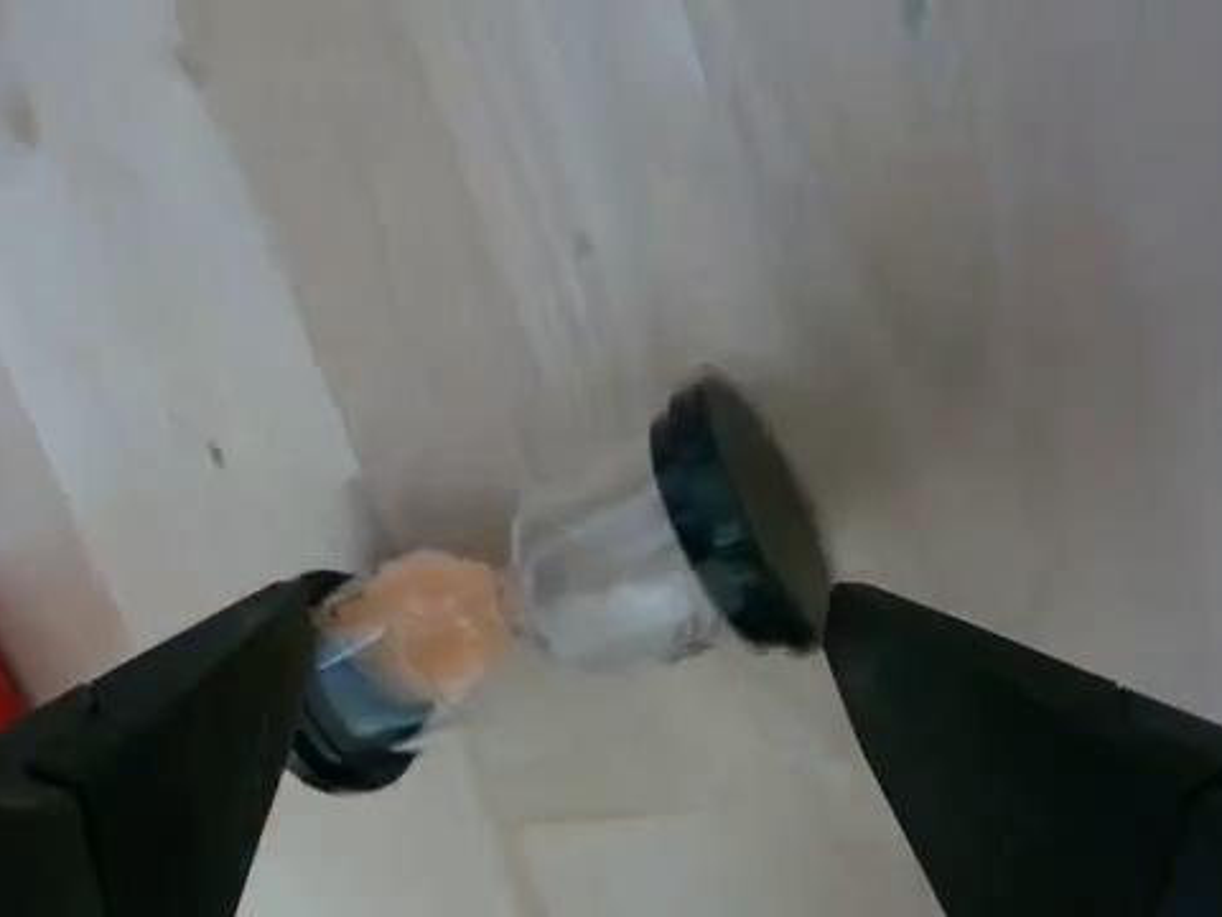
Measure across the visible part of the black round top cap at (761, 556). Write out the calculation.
Actual size: about 4.1 cm
Edges: (673, 396), (813, 648)
Apparent size = sqrt((813 - 673)^2 + (648 - 396)^2) = 288 px
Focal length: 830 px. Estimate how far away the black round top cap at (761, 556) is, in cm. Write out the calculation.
Depth = focal length * actual size / apparent size = 830 * 4.1 / 288 = 11.8 cm
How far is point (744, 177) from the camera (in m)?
0.134
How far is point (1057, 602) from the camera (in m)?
0.136
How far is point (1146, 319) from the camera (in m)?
0.120
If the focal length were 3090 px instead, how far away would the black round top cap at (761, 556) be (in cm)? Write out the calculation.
Depth = focal length * actual size / apparent size = 3090 * 4.1 / 288 = 44.0 cm
